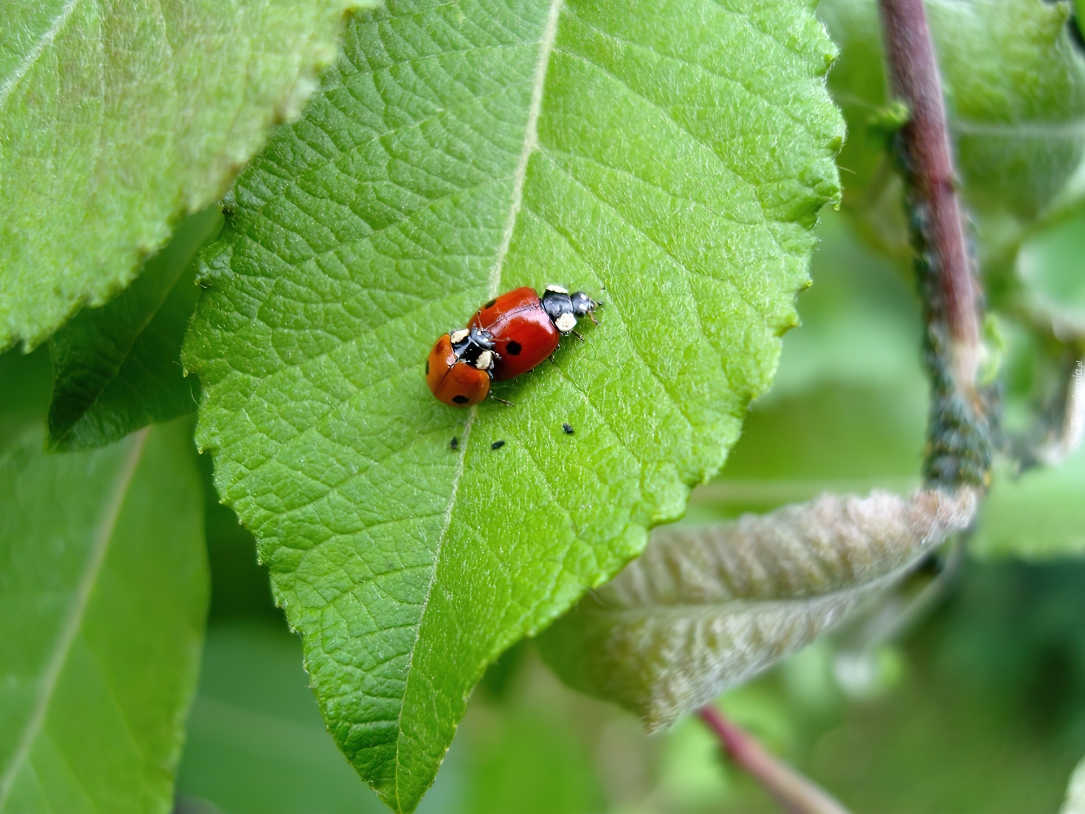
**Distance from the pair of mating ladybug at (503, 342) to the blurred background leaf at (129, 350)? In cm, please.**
I get 1.8cm.

